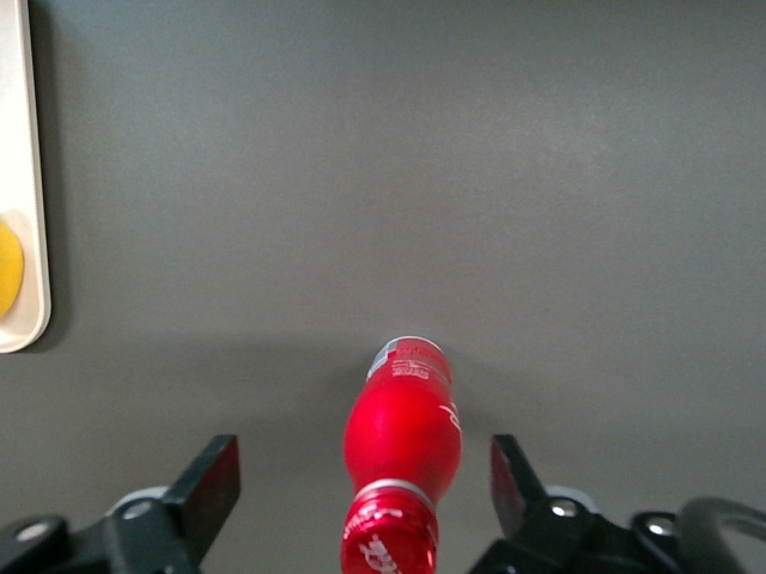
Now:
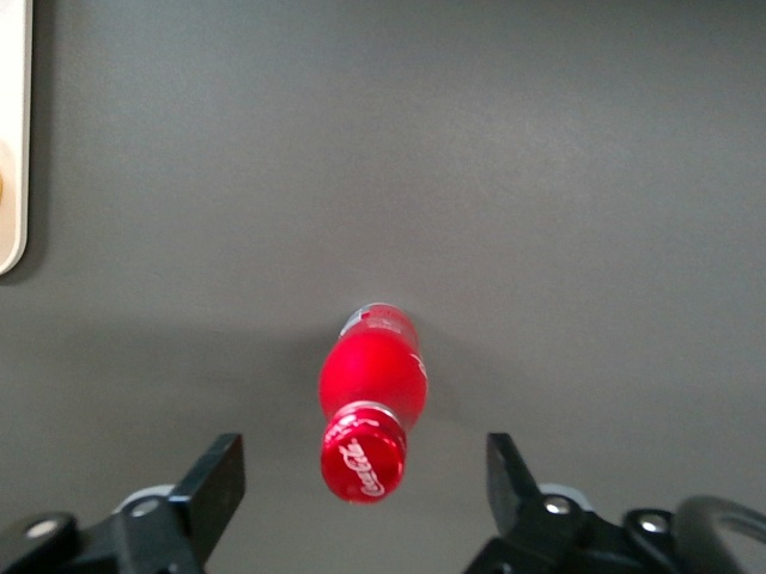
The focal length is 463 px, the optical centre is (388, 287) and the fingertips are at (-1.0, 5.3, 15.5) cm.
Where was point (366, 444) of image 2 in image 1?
[389, 539]
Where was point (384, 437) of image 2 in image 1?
[409, 528]
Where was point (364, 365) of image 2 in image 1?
[389, 428]
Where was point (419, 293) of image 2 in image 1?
[448, 321]
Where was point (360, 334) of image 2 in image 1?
[385, 384]
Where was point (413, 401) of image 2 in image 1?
[445, 465]
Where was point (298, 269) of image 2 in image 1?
[319, 308]
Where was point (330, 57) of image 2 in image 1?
[327, 85]
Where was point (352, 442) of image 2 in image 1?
[373, 539]
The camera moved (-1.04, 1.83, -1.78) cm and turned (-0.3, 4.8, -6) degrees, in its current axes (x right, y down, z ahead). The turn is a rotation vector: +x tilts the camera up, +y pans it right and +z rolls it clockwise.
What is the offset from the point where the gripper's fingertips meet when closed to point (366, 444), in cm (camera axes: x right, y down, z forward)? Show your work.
Match in image 1: (389, 539)
Lens distortion: small
Corrected for the turn = (389, 539) rotated by (0.3, -4.8, 6) degrees = (324, 534)
Disparity in y = 534 - 444 = 90 px
Pixels from centre = 534 - 287 = 247 px
Depth = (focal length * move down - pixels from centre * move ahead) / disparity = (463 * 1.83 - 247 * (-1.78)) / 90 = (847.29 - (-439.66)) / 90 = 1286.95 / 90 = 14.3 cm
Right of the camera = (x - centre x) * depth / focal length = (366 - 388) * 14.3 / 463 = -0.7 cm
Down from the camera = (y - centre y) * depth / focal length = (444 - 287) * 14.3 / 463 = 4.8 cm
From the fingertips = (right, down, depth) - fingertips = (-0.7, 4.8, 14.3) - (-1.0, 5.3, 15.5) = (0.3, -0.5, -1.2) cm
If I closed now, would that point be between the fingertips? yes
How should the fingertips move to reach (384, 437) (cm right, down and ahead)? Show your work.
Match in image 1: (409, 528)
Lens distortion: small
Corrected for the turn = (409, 528) rotated by (0.3, -4.8, 6) degrees = (345, 524)
Disparity in y = 524 - 437 = 87 px
Pixels from centre = 524 - 287 = 237 px
Depth = (focal length * move down - pixels from centre * move ahead) / disparity = (463 * 1.83 - 237 * (-1.78)) / 87 = (847.29 - (-421.86)) / 87 = 1269.15 / 87 = 14.6 cm
Right of the camera = (x - centre x) * depth / focal length = (384 - 388) * 14.6 / 463 = -0.1 cm
Down from the camera = (y - centre y) * depth / focal length = (437 - 287) * 14.6 / 463 = 4.7 cm
From the fingertips = (right, down, depth) - fingertips = (-0.1, 4.7, 14.6) - (-1.0, 5.3, 15.5) = (0.9, -0.6, -0.9) cm
If I closed now, would that point be between the fingertips? yes
